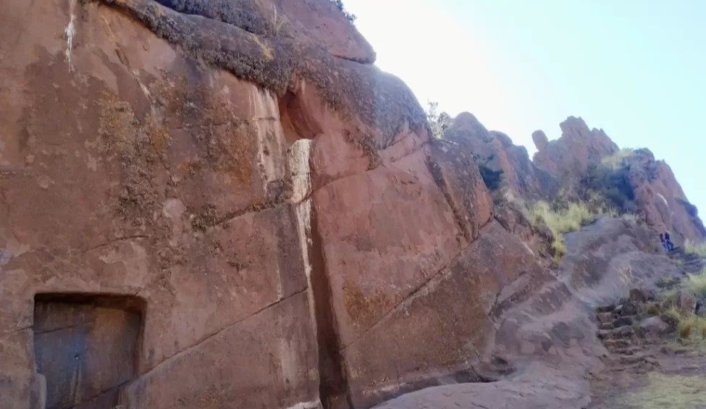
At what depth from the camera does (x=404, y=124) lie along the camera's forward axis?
8.35 metres

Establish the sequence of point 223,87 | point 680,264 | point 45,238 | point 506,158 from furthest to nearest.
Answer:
point 506,158
point 680,264
point 223,87
point 45,238

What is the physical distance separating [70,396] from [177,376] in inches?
31.5

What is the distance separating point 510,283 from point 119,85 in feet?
22.1

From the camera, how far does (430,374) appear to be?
645cm

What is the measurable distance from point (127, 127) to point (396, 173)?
394cm

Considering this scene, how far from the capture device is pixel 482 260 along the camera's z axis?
8.39 m

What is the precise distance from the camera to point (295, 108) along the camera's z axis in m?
7.04

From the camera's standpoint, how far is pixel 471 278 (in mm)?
7920

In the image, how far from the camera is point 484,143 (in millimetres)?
18084

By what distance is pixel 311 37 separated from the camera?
798cm

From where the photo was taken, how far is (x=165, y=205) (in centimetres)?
493

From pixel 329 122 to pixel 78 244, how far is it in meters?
3.74

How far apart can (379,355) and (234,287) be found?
197 cm

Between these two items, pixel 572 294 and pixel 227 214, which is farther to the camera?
pixel 572 294

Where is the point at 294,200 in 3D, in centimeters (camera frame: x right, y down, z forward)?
(-69, -5, 616)

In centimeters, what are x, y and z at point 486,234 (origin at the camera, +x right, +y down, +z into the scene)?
(229, 52, 903)

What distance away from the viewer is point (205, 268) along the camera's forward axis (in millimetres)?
4988

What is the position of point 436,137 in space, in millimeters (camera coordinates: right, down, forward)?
(1574, -1262, 9919)

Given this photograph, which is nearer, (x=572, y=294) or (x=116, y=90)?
(x=116, y=90)

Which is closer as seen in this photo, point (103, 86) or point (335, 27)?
point (103, 86)

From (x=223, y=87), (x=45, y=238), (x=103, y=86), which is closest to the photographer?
(x=45, y=238)

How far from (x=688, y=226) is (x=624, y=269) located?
13.7 meters
